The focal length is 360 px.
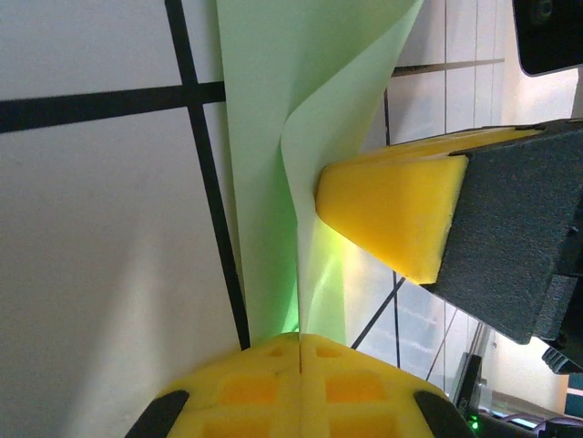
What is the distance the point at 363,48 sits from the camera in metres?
0.121

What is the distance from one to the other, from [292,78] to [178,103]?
37 millimetres

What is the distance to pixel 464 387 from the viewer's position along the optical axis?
38.2 cm

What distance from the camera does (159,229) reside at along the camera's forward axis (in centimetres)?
6.7

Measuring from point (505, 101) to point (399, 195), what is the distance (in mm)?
473

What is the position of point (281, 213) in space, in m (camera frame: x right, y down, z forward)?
(-0.002, -0.002, 0.097)

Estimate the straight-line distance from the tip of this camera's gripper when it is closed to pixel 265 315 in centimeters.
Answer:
1.2

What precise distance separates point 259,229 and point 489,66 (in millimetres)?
365

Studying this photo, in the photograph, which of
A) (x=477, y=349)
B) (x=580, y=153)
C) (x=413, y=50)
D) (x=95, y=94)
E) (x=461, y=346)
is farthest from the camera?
(x=477, y=349)

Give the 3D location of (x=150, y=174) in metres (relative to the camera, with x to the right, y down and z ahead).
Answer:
(-0.025, -0.008, 0.065)

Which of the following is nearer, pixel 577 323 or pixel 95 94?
pixel 95 94

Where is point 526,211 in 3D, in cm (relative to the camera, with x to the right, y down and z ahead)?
(5.6, -0.2, 8.5)

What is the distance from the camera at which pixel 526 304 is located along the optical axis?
0.090 metres

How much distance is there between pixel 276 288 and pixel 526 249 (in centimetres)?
6.3

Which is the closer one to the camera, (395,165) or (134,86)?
(134,86)

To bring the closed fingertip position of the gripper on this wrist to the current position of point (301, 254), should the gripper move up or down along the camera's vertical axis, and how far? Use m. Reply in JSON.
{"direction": "up", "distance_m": 0.025}

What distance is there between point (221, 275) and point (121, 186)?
3.0cm

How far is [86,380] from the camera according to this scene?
5.9cm

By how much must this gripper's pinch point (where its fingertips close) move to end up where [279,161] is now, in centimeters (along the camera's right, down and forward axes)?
(-0.4, -5.0, 0.0)

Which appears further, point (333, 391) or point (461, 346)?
point (461, 346)

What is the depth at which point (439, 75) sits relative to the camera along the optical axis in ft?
0.687

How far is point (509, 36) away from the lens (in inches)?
17.64

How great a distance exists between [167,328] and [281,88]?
0.205ft

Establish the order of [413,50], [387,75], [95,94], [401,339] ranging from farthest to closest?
[401,339] > [413,50] > [387,75] > [95,94]

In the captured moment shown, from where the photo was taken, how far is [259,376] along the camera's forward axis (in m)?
0.071

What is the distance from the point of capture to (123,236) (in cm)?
6.2

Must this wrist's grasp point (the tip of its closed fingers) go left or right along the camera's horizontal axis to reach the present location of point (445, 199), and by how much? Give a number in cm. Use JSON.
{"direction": "right", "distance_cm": 3.6}
